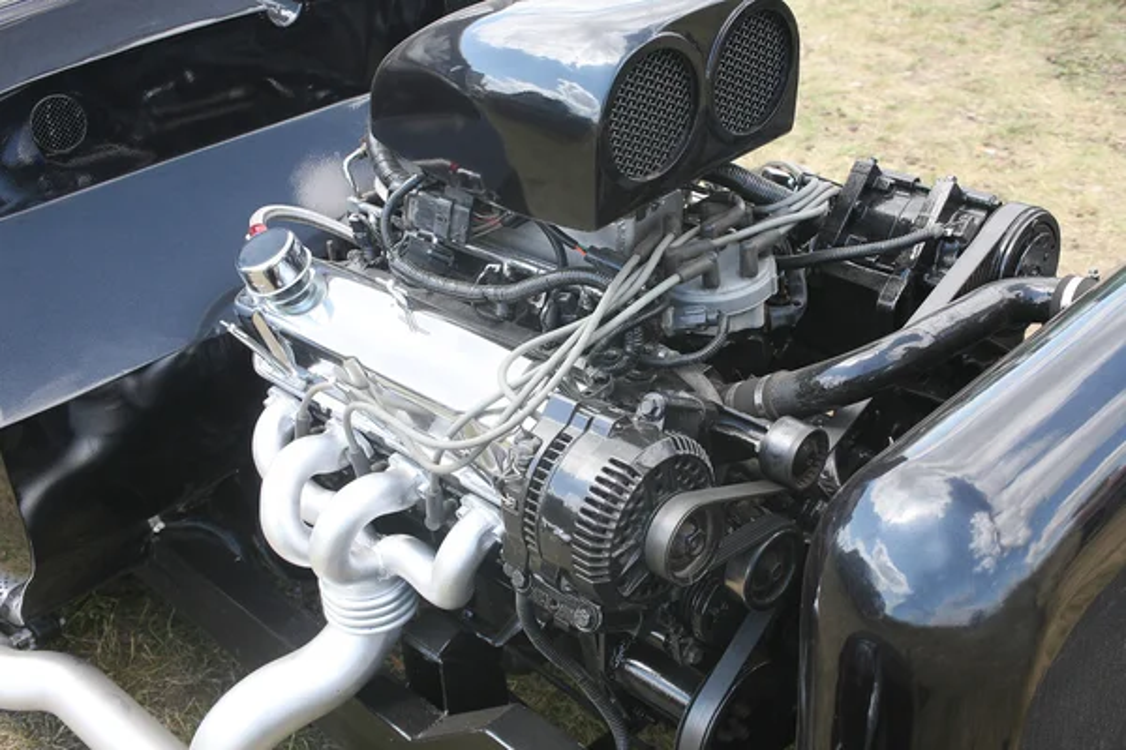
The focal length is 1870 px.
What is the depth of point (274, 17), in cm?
235.2
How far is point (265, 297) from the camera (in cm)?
205.9
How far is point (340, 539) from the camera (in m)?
1.88
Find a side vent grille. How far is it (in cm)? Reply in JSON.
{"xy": [652, 115], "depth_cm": 177.1}
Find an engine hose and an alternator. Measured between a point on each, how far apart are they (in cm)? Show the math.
Engine hose: pixel (897, 353), depth ≈ 175.7 cm
Alternator: pixel (595, 510), depth ≈ 166.5 cm
Gap in the image plane ≈ 31.9 cm
Depth gap = 175.7 − 166.5 = 9.2 cm
Straight-line distance = √(gap in the image plane² + depth gap²) = √(31.9² + 9.2²) = 33.2 cm
